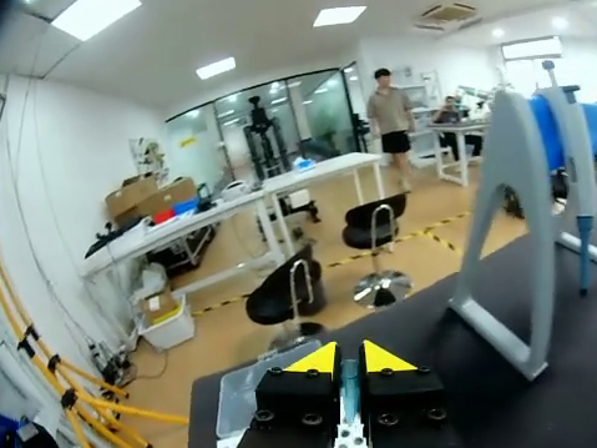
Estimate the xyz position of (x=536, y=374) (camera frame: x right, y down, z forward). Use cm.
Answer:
(23.2, 15.1, 15.0)

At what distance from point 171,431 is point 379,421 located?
155.2 centimetres

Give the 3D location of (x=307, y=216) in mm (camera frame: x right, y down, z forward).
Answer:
(108, -92, 3308)

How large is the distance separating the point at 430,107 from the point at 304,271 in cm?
453.9

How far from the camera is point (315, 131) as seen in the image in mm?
5621

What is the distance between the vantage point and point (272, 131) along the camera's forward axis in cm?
308.3

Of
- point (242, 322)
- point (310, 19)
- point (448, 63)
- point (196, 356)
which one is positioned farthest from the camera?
point (448, 63)

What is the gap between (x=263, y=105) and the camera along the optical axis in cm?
529.0

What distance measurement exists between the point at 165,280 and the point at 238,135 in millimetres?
3858

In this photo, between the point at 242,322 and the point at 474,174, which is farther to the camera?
the point at 474,174

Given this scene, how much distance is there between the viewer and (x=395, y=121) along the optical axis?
288.3cm

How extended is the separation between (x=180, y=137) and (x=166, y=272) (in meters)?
3.55

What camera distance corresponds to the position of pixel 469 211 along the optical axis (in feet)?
6.93

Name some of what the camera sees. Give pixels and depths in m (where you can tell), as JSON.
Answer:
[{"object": "blue-topped stand", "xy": [522, 245], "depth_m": 0.356}, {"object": "clear box", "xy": [242, 393]}, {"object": "pipette", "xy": [582, 219]}]

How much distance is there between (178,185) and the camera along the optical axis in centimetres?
286.3

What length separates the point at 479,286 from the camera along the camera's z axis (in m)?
0.32

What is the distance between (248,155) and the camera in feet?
18.27

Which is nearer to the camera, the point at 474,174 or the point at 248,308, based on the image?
the point at 248,308
